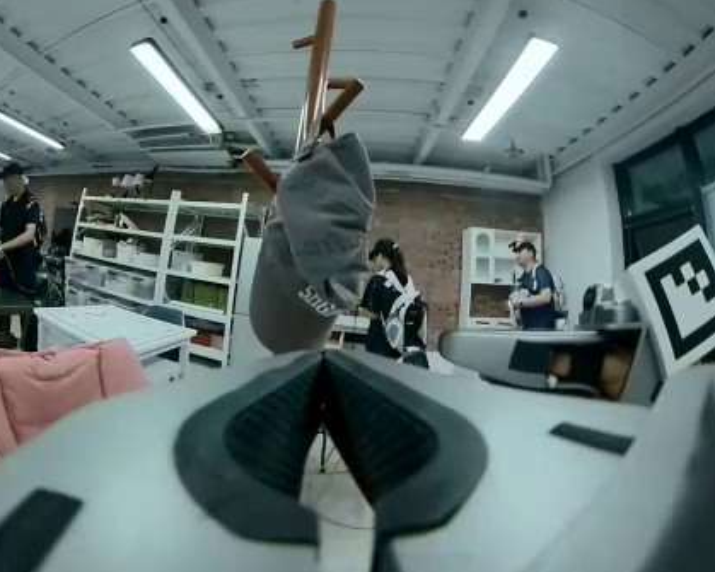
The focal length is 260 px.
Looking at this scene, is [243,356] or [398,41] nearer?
[398,41]

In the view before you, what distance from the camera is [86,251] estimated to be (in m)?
2.251

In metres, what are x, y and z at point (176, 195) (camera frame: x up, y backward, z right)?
(0.956, -2.312, -2.030)

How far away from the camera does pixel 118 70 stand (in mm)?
1158

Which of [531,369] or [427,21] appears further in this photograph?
[427,21]

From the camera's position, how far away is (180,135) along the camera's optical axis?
83.83 inches

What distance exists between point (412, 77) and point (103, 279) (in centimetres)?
414.5

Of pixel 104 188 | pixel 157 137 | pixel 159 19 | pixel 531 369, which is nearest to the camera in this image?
pixel 531 369

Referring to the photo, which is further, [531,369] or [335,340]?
[335,340]

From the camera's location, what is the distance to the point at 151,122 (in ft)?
6.747

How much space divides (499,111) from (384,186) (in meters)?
1.672

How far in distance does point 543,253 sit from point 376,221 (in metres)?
2.349

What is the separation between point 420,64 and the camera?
1.492 m

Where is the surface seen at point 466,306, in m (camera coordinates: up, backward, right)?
(-0.260, -2.956, 1.255)

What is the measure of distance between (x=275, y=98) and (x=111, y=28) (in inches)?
61.75

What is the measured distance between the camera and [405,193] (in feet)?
10.038

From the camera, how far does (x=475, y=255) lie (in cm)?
284.9

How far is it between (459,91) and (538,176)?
2090 mm

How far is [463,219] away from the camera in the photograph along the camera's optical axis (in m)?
3.121

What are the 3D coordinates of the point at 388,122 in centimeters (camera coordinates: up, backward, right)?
(165.6, -229.6, 36.6)

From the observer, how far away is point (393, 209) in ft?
10.047

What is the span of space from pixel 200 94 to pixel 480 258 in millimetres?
3451

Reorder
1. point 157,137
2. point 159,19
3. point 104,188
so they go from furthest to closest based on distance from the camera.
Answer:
point 104,188
point 157,137
point 159,19
